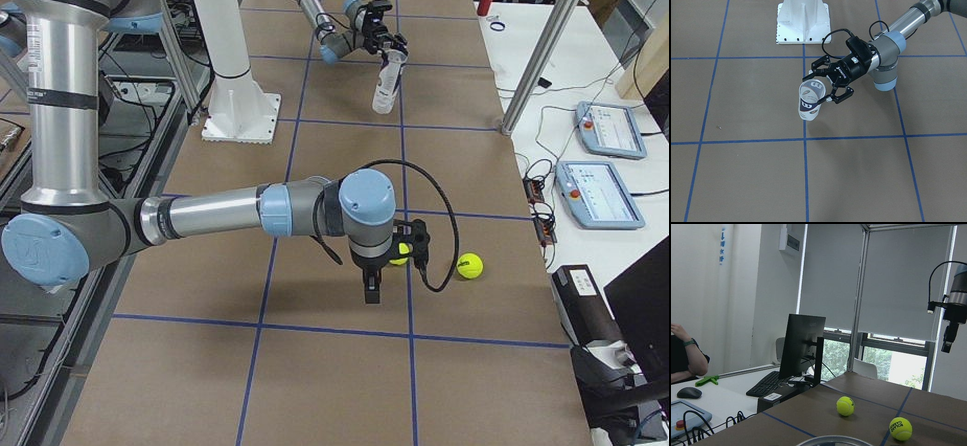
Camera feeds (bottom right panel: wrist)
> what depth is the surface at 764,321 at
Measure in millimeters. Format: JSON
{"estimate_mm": 2445}
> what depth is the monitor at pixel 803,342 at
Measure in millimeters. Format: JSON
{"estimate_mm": 1167}
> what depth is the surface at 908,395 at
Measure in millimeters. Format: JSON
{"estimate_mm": 1101}
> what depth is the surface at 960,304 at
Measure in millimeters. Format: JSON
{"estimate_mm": 697}
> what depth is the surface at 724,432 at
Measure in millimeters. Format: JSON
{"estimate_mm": 609}
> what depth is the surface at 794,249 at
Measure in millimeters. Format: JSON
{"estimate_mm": 2681}
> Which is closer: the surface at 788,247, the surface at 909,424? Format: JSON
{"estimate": "surface at 909,424"}
